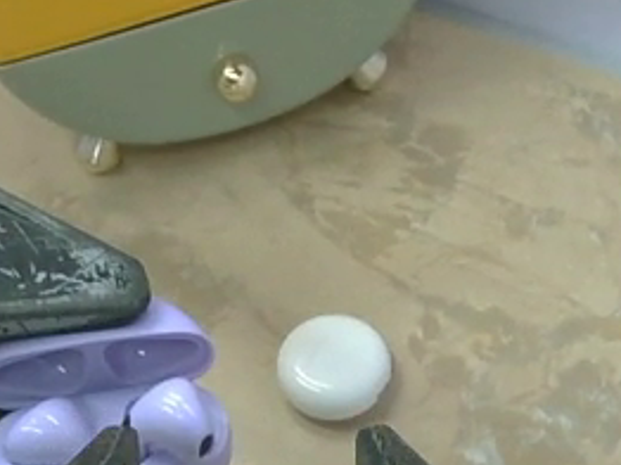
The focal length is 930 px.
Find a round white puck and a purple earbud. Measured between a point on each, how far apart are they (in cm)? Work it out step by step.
Round white puck: at (337, 359), depth ≈ 40.1 cm
Purple earbud: at (169, 416), depth ≈ 18.0 cm
Difference across the image ≈ 5.3 cm
Depth difference = 40.1 - 18.0 = 22.1 cm
Total distance = √(difference across the image² + depth difference²) = √(5.3² + 22.1²) = 22.7 cm
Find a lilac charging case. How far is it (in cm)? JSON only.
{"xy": [100, 371], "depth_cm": 18.4}
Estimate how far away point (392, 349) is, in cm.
42.4
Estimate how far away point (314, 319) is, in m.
0.415
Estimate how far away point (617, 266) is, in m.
0.434
